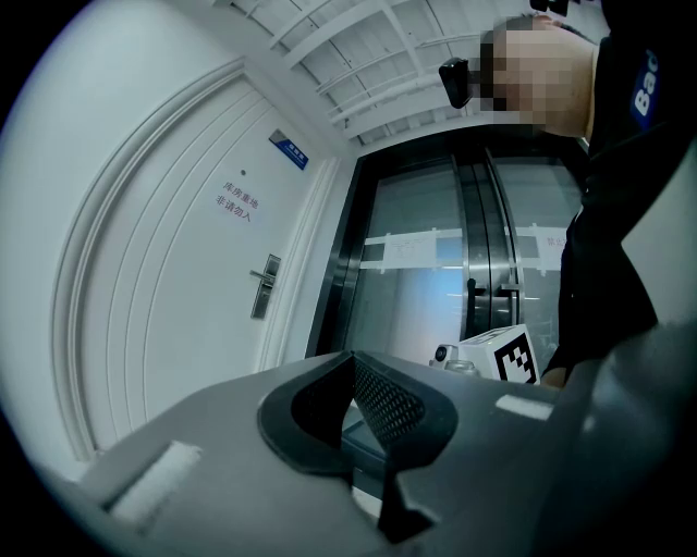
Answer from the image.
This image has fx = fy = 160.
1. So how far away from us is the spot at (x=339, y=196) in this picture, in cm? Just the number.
123.0
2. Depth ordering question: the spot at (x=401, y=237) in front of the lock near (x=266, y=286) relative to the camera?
No.
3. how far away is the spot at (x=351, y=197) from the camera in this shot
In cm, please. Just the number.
127.5
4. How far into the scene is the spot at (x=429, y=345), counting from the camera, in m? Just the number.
0.735
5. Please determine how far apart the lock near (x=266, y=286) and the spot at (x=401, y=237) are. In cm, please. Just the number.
86.9
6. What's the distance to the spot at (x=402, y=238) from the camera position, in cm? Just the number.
104.2
